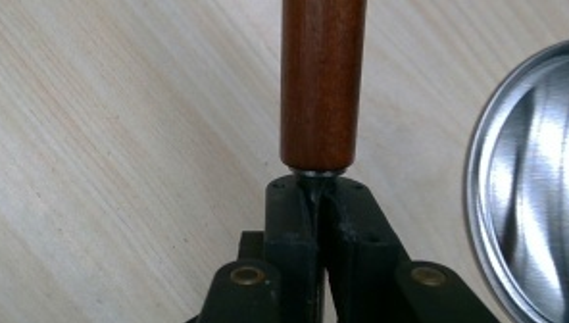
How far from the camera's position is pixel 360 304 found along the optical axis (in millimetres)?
77

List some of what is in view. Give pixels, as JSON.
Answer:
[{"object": "wooden-handled utensil", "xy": [323, 60]}]

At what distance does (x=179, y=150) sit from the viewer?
6.47 inches

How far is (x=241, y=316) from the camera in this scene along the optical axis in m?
0.06

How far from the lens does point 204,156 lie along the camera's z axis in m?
0.17

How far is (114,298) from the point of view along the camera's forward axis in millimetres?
154

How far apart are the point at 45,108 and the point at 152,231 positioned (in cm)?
6.3

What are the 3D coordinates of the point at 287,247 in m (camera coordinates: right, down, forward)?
(0.000, 0.016, 0.075)

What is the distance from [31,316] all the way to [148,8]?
12.7 centimetres

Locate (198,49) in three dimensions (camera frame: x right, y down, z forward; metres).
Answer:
(-0.035, -0.045, 0.171)

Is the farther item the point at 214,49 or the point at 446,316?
the point at 214,49

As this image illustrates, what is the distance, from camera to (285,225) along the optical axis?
0.08 metres

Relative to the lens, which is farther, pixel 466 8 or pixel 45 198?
pixel 466 8

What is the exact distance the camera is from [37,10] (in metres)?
0.16

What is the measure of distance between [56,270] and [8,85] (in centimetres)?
7.3

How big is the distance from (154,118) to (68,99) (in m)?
0.03

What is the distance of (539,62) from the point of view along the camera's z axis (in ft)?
0.62

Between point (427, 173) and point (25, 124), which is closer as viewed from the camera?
point (25, 124)
